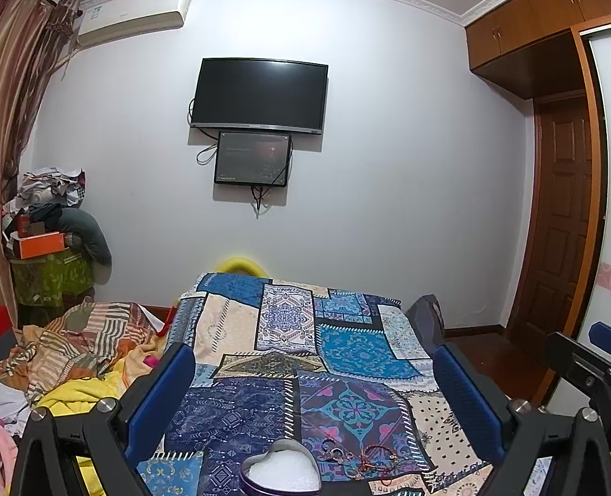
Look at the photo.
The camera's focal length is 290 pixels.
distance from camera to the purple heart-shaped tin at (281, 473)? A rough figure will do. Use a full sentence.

Measured from the camera, the purple heart-shaped tin at (281, 473) is 0.3 m away.

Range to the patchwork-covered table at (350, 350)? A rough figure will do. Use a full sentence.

The z-distance from the camera to the patchwork-covered table at (350, 350) is 0.8 m.

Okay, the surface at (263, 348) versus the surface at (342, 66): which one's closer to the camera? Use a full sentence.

For the surface at (263, 348) versus the surface at (342, 66), closer to the camera is the surface at (263, 348).

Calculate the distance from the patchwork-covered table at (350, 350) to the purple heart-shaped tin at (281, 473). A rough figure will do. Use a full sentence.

From the patchwork-covered table at (350, 350) to the purple heart-shaped tin at (281, 473) it is 0.5 m.

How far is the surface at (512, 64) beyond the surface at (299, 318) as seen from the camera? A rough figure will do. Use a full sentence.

Measured from the camera, the surface at (512, 64) sits behind the surface at (299, 318) by 0.4 m.

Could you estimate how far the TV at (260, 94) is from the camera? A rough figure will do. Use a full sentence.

The TV at (260, 94) sits 1.4 m from the camera.

